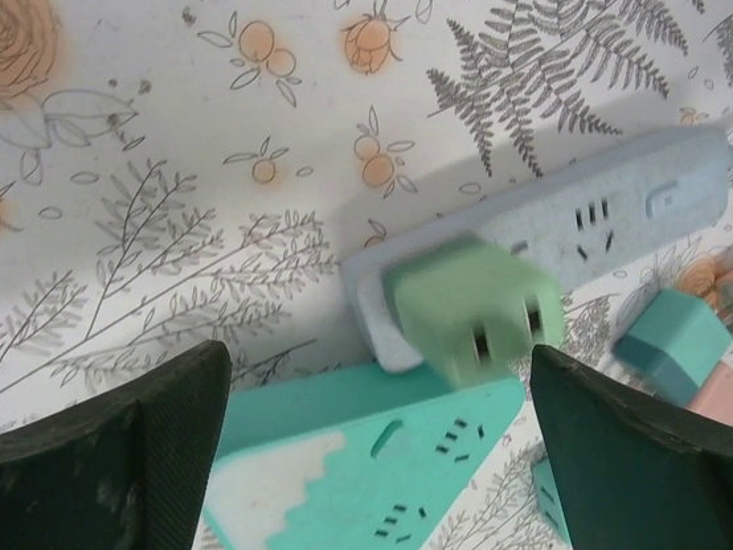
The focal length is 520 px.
Give the 3D distance separating the teal triangular socket board seen at 365,485 and the power strip seen at 590,221.

Approx. 13.4 centimeters

How far off is the green plug seen at 471,311 from whoever took this picture?

Approx. 14.2 centimeters

In this picture, how far from the camera is the surface at 406,393?

Approx. 19.0 centimeters

which one is more distant the surface at 463,143 or the surface at 664,249

The surface at 664,249

Check the photo: how much farther is the teal triangular socket board seen at 365,485 than the surface at 48,496?

Approx. 11.8 centimeters

Guess how far the surface at 265,284 is from the lens.

Approx. 19.7 centimeters

Okay, the power strip seen at 590,221 versus the surface at 434,348: which one's closer to the camera?

The surface at 434,348

How far is it from the surface at 48,496 over to the green plug seen at 471,311?

Approx. 10.4 centimeters

